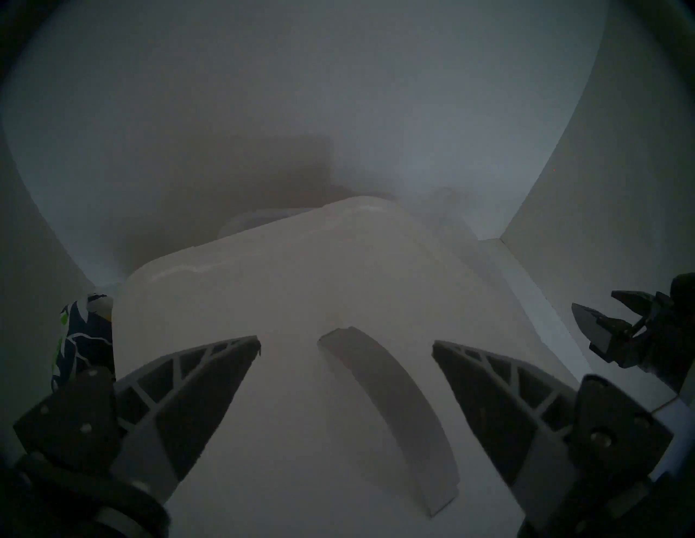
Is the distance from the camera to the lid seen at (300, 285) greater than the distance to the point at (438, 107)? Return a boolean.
False

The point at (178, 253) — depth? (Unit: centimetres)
22.8 centimetres.

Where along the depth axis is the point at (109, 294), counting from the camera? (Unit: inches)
18.2 inches.

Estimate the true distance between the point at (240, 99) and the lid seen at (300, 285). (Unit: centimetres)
25.5 centimetres.

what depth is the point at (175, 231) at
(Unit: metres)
0.427 metres.

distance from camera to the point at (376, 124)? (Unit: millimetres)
377 millimetres.

